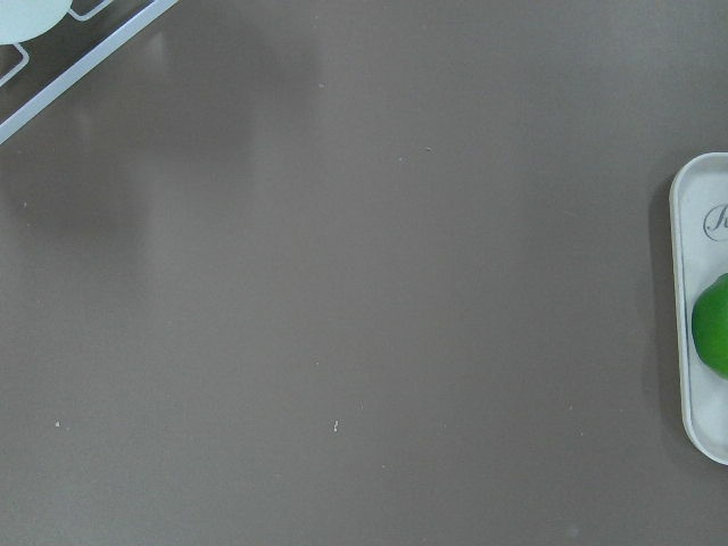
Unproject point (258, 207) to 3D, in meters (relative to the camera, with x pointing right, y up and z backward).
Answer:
(-0.074, 0.048, -0.372)

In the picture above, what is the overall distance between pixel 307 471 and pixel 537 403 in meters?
0.166

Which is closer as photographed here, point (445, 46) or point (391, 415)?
point (391, 415)

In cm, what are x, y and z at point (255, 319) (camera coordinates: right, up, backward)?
(-7.5, -3.0, -36.6)

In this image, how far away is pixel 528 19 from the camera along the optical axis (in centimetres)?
39.4

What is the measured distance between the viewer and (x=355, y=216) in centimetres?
37.5

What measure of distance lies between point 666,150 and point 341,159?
0.788 feet

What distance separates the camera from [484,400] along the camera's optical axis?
0.369 meters

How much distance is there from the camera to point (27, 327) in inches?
14.08

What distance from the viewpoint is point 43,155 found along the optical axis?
1.207 feet

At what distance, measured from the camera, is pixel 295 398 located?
0.363m

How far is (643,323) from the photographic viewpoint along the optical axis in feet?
1.245

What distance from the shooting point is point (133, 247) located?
0.366 m

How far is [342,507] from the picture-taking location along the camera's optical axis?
358 mm

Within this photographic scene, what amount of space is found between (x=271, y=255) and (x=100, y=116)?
0.155m

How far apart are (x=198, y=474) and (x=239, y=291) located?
0.412 ft

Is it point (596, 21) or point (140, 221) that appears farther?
point (596, 21)

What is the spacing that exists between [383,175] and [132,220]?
7.02 inches

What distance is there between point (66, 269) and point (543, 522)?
14.61 inches

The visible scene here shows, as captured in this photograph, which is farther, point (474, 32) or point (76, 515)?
point (474, 32)

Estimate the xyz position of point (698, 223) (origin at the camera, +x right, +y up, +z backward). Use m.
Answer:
(0.245, 0.039, -0.386)
